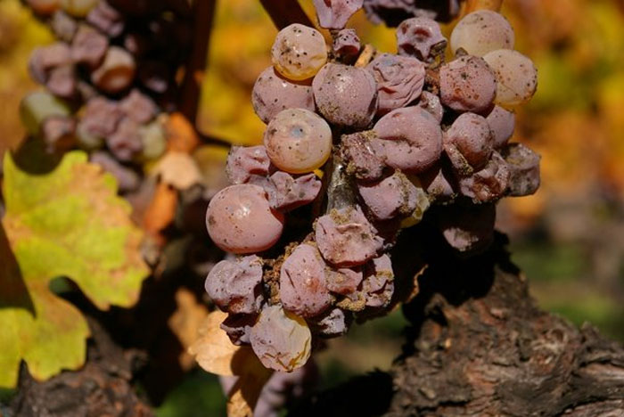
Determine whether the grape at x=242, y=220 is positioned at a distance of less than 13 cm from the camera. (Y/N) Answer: N
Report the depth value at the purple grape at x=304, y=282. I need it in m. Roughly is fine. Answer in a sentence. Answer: The purple grape at x=304, y=282 appears at a camera distance of 0.28 m.
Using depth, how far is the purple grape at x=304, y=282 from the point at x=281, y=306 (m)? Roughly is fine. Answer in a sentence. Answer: The segment joining the purple grape at x=304, y=282 and the point at x=281, y=306 has a length of 0.01 m.
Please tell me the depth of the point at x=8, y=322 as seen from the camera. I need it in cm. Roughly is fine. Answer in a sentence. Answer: The point at x=8, y=322 appears at a camera distance of 36 cm.
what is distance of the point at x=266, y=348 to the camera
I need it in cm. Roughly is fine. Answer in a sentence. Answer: The point at x=266, y=348 has a depth from the camera of 28 cm.
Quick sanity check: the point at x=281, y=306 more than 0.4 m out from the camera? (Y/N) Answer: N
